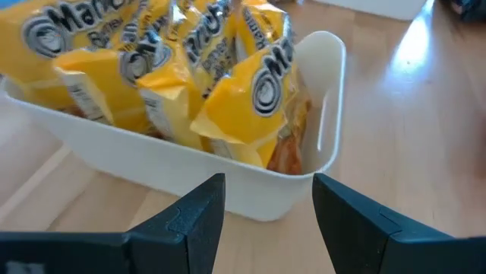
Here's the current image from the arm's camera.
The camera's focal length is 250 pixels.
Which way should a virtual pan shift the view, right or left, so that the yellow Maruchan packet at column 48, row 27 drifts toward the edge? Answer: right
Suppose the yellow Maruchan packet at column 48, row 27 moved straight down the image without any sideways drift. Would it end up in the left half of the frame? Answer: yes
